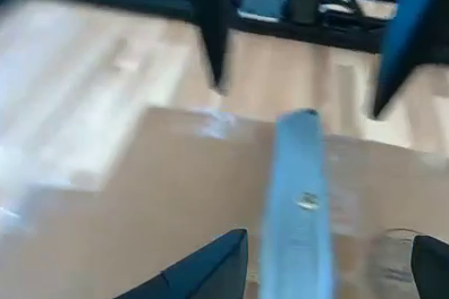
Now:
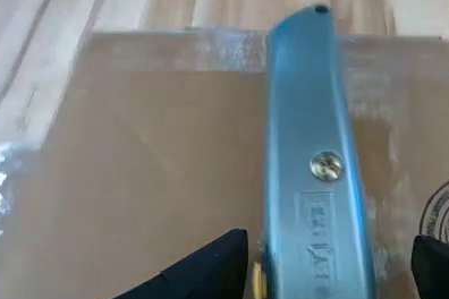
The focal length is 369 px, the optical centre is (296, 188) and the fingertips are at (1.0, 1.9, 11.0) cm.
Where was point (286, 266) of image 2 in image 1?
[274, 258]
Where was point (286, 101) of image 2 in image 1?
[288, 160]
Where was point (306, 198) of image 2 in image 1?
[292, 218]
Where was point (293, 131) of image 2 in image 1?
[292, 179]
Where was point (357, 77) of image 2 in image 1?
[332, 159]
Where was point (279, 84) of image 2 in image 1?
[282, 150]
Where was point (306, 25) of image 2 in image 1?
[302, 120]
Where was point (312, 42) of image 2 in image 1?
[305, 130]
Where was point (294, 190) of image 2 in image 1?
[284, 212]
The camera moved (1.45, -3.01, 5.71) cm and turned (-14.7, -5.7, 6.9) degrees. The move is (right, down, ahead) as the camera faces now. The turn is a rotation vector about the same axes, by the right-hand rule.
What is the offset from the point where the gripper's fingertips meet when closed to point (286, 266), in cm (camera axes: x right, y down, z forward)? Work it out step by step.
Match in image 1: (274, 258)
Lens distortion: small
Without the rotation = (274, 258) rotated by (14.7, 5.7, -6.9) degrees = (314, 163)
Disparity in y = 163 − 266 = -103 px
Pixels from centre = 163 − 188 = -25 px
Depth = (focal length × move down − pixels from centre × move ahead) / disparity = (369 × (-3.01) − (-25) × 5.71) / (-103) = (-1110.69 − (-142.75)) / (-103) = -967.94 / (-103) = 9.4 cm
Right of the camera = (x − centre x) × depth / focal length = (286 − 296) × 9.4 / 369 = -0.3 cm
Down from the camera = (y − centre y) × depth / focal length = (266 − 188) × 9.4 / 369 = 2.0 cm
From the fingertips = (right, down, depth) − fingertips = (-0.3, 2.0, 9.4) − (1.0, 1.9, 11.0) = (-1.3, 0.1, -1.6) cm
Between the fingers? yes
